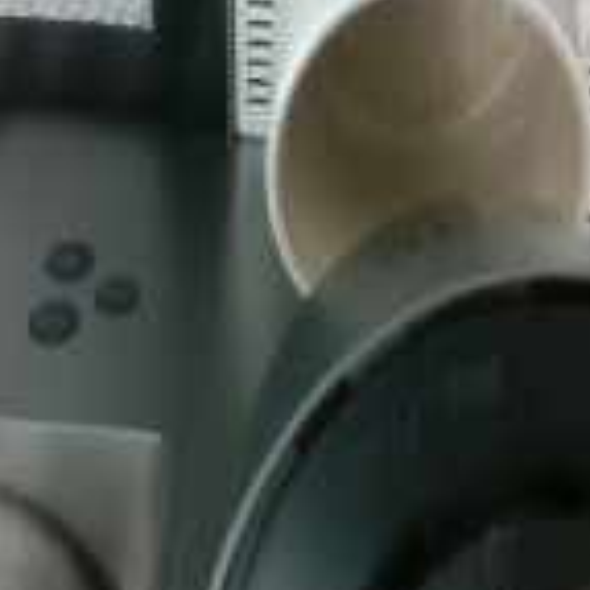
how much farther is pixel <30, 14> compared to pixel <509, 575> Around 27.0 cm, I think.
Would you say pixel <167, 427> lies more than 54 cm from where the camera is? No.
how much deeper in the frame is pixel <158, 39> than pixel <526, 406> 26.5 cm behind.
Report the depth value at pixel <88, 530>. Its depth is about 33.5 cm.
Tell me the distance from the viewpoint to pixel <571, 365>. It's roughly 14.2 cm from the lens.
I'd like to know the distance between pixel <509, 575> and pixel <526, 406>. roughly 1.6 cm
